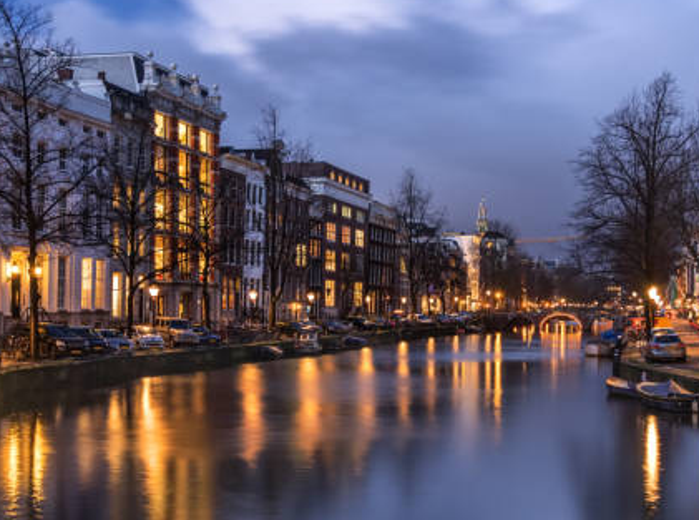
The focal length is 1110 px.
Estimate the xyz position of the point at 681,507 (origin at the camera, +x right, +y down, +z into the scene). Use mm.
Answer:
(6819, 5078, 22760)

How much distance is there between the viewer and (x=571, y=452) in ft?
105

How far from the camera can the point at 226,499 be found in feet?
75.6

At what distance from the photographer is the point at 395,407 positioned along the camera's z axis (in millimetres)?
44686

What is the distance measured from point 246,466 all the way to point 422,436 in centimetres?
873

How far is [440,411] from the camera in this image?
43598 millimetres

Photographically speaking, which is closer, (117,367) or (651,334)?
(117,367)

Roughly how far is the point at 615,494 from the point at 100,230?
57.6 metres

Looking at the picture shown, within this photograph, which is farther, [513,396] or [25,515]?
[513,396]

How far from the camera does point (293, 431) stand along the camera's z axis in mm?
35913

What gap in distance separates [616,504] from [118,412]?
878 inches

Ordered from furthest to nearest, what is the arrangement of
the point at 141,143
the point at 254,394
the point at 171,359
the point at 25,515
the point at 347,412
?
1. the point at 141,143
2. the point at 171,359
3. the point at 254,394
4. the point at 347,412
5. the point at 25,515

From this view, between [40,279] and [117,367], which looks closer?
[117,367]

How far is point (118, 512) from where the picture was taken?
21.4 meters

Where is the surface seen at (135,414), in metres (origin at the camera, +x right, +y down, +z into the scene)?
(-7.70, 5.55, 40.06)

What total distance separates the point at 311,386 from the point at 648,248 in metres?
25.6

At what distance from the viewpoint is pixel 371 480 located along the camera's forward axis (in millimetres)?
25852

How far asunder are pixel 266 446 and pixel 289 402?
13936mm

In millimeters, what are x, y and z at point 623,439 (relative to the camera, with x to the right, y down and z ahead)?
(8583, 5616, 34704)

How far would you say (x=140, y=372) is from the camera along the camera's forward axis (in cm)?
5630

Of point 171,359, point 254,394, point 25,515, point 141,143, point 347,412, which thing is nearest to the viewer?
point 25,515

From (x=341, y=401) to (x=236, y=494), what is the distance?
23.6m

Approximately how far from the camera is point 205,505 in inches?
875
